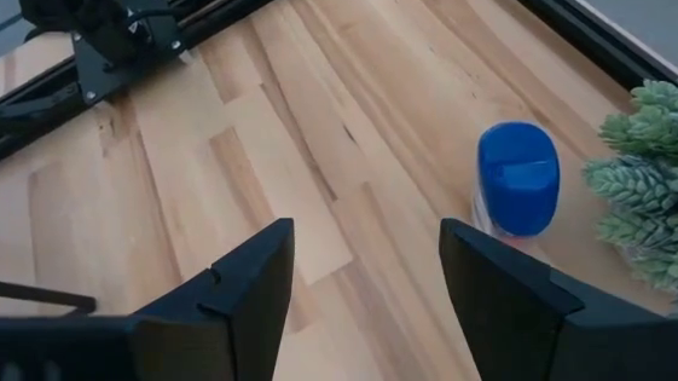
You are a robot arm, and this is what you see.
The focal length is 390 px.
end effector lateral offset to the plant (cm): right: 14.6
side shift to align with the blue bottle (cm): right: 8.5
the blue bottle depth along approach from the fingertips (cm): 9.4
